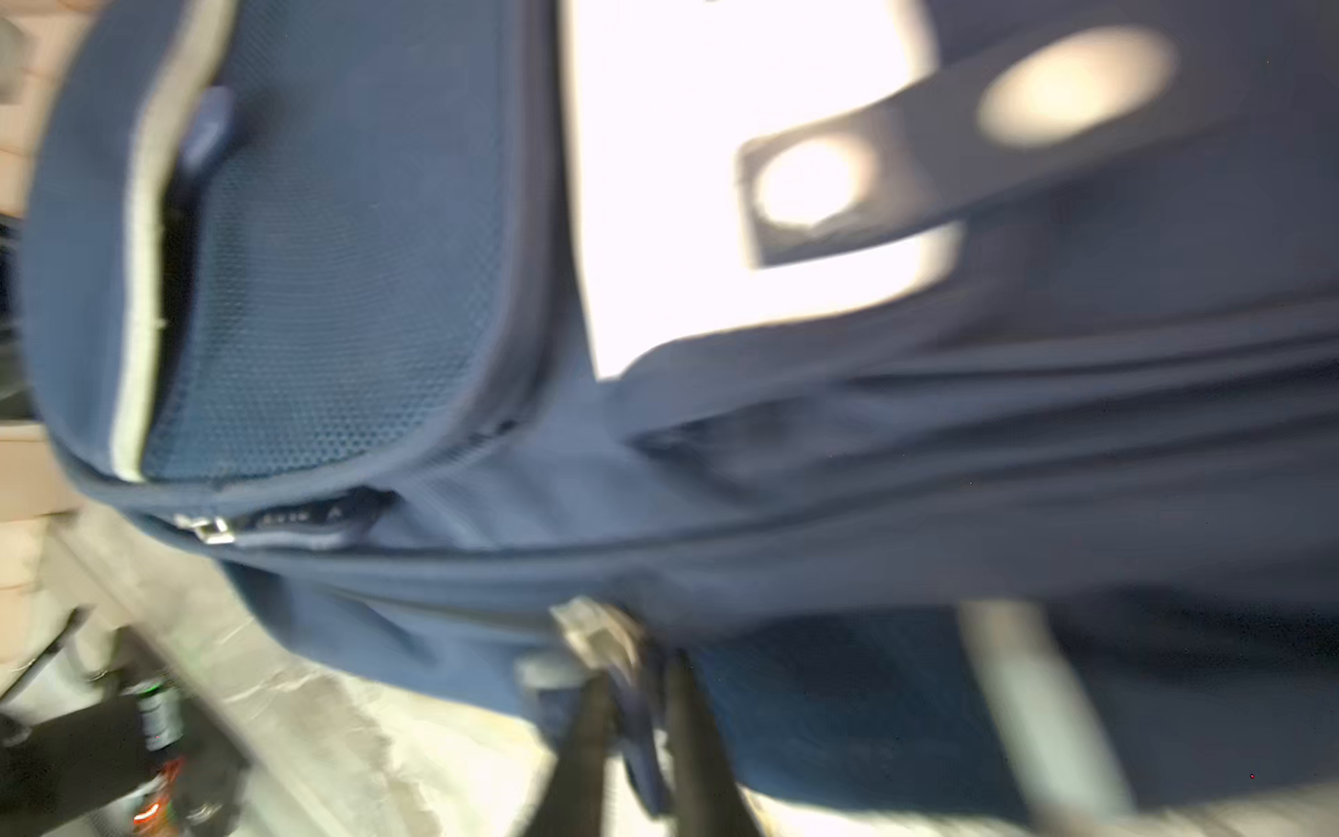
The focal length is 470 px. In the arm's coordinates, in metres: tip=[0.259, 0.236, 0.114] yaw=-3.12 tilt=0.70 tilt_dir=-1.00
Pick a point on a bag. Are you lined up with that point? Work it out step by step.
Bag: at (346, 381)
Spot straight below the gripper: (632, 676)
Offset right in the picture ≈ -0.046 m
Offset up in the picture ≈ 0.055 m
Picture right, in the arm's axes = (cos(yaw), sin(yaw)) = (cos(-3.12), sin(-3.12)) = (-1.000, -0.022)
Picture up, in the arm's axes = (-sin(yaw), cos(yaw)) = (0.022, -1.000)
Move = offset right * picture right + offset up * picture up = -0.046 * (-1.000, -0.022) + 0.055 * (0.022, -1.000) = (0.047, -0.054) m
Target = tip + move = (0.259, 0.236) + (0.047, -0.054) = (0.306, 0.182) m
Distance to move = sqrt(0.047^2 + (-0.054)^2) = 0.072 m
Lined up (within 0.02 m)? 0.072 >= 0.02, so no
